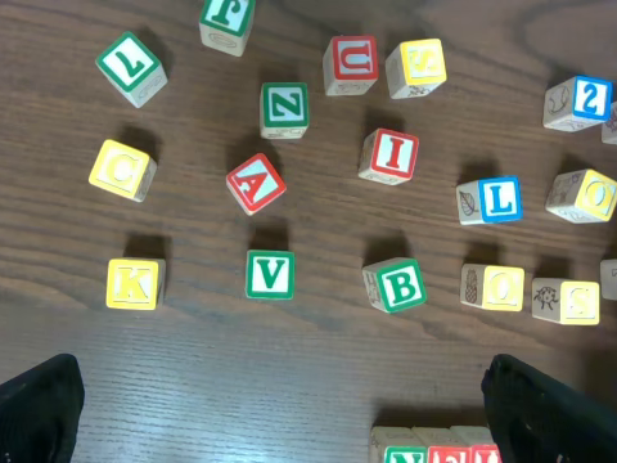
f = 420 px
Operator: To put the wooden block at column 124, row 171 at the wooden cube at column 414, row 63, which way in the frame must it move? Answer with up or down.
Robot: Up.
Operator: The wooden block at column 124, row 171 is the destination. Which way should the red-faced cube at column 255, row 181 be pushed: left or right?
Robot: Left.
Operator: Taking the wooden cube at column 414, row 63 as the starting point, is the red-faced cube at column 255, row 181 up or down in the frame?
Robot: Down.
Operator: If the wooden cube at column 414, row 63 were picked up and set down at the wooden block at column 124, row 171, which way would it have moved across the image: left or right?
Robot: Left.
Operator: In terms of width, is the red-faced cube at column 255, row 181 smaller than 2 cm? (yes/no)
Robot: No.
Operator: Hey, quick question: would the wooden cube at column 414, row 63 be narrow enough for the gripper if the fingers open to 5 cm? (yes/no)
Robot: Yes.
